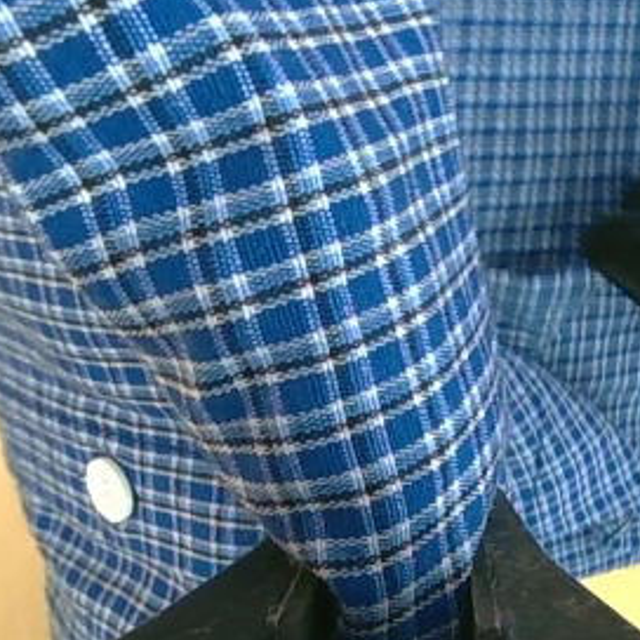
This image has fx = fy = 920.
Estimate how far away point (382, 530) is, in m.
0.100
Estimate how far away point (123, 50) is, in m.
0.084
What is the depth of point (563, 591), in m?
0.092
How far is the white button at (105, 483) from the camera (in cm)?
18.9
